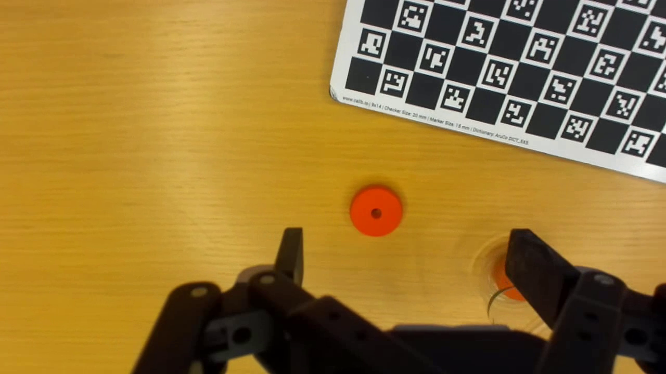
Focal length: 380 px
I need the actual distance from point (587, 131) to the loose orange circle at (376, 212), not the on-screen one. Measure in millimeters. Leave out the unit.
145
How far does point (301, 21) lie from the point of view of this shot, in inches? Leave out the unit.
9.6
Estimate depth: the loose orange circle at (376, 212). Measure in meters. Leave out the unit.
0.271
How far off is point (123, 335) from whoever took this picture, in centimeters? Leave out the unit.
32.7
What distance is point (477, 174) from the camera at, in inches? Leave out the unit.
10.4
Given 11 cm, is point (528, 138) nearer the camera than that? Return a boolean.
false
